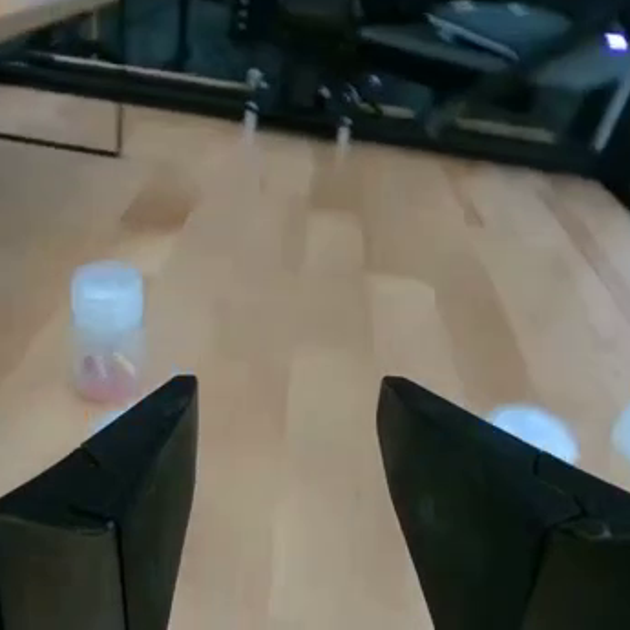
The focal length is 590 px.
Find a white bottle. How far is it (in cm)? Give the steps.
Position in the image: (106, 282)
Edge pixels: (107, 262), (107, 402)
Apparent span = 402 − 262 = 140 px
Physical span ≈ 6.9 cm
Distance from the camera = focal length × physical span ÷ apparent span = 590 × 6.9 ÷ 140 = 29.1 cm
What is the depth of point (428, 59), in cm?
93.0
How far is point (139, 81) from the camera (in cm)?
71.8
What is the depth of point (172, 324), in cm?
35.2
